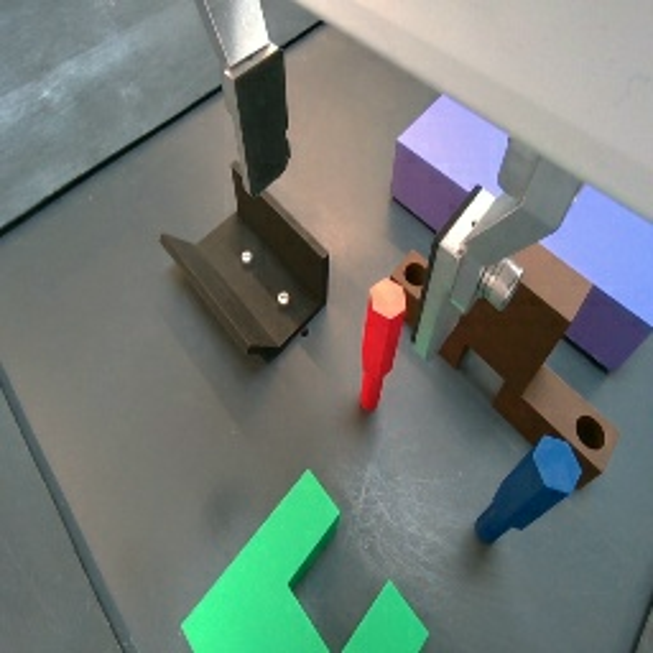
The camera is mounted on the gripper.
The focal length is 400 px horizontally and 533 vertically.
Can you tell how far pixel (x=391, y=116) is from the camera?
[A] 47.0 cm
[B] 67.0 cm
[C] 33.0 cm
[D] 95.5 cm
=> [A]
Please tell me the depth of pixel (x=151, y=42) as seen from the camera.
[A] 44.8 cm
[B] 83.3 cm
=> [A]
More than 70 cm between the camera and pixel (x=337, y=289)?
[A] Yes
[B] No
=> [B]
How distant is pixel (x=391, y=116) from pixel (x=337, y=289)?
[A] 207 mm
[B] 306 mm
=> [A]
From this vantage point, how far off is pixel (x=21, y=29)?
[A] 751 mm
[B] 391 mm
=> [B]
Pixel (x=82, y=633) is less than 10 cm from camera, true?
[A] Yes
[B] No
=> [B]
